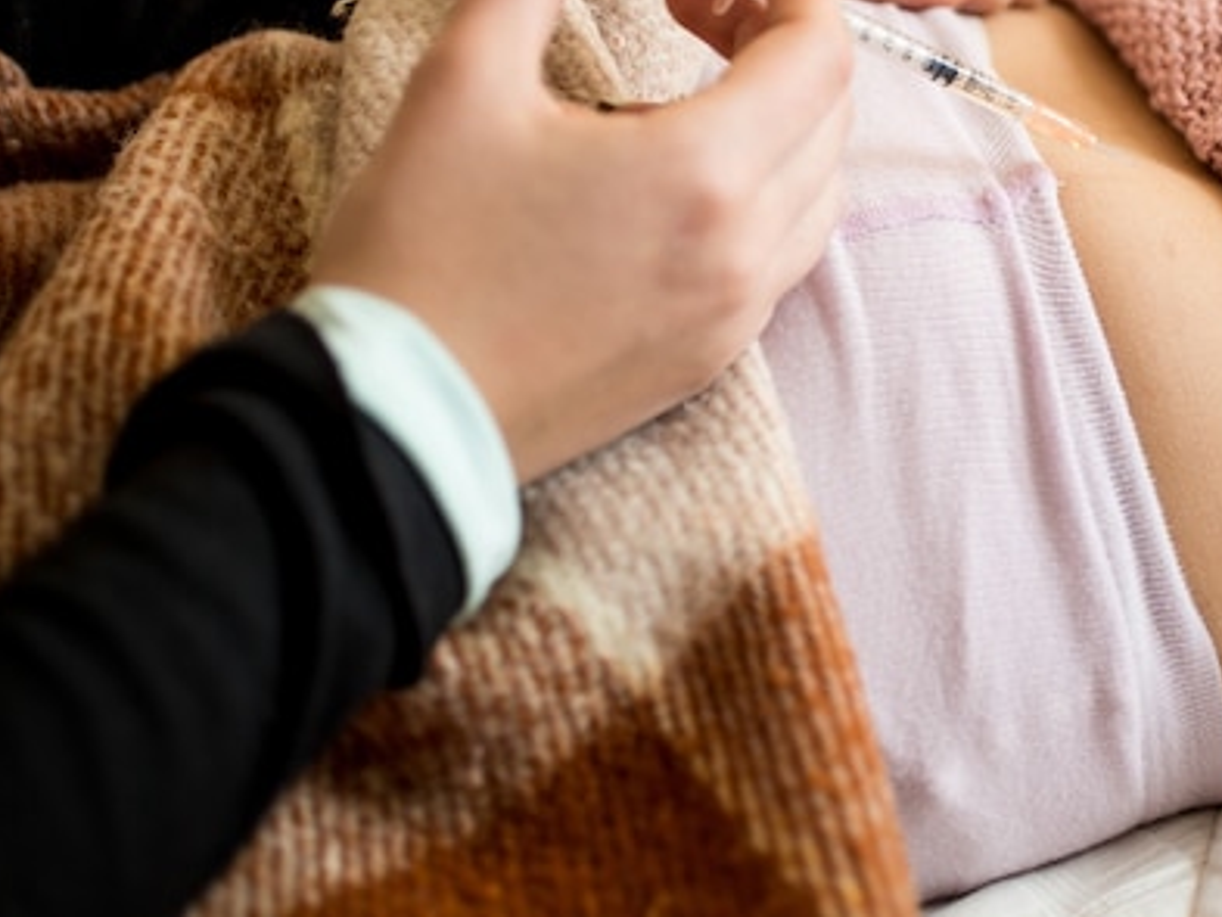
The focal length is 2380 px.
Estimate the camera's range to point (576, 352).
51.2 centimeters from the camera.
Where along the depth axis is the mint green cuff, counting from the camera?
Roughly 48.9 centimeters from the viewpoint.
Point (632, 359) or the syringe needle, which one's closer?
Should be point (632, 359).
